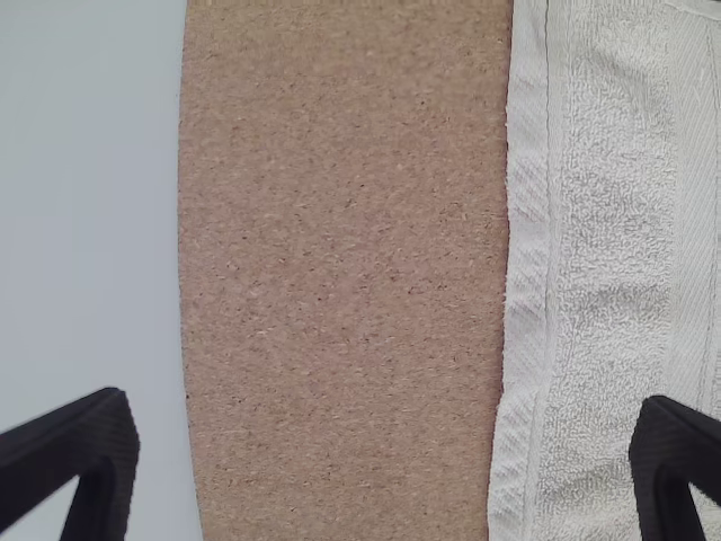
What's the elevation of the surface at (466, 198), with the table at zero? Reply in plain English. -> It's 0.0 centimeters up.
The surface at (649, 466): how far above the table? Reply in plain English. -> Its height is 11.6 centimeters.
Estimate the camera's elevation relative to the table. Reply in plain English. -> It's 20.2 centimeters up.
